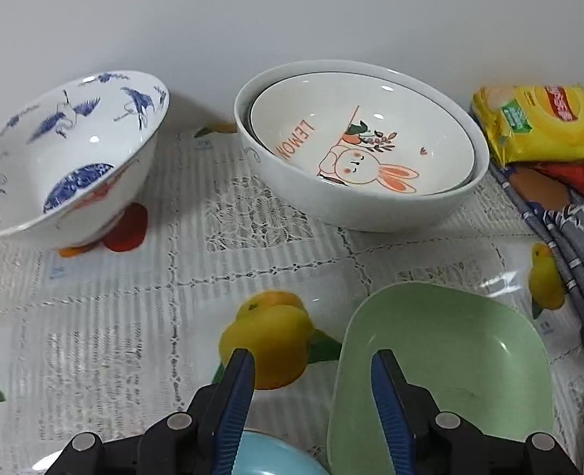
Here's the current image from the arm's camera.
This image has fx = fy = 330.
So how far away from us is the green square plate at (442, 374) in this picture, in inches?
7.1 in.
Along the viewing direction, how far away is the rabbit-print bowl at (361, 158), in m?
0.280 m.
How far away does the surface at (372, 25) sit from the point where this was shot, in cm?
27.7 cm.
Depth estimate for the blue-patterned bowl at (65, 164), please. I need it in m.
0.249 m.
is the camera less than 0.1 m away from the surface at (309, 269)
No.
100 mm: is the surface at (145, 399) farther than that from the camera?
Yes.
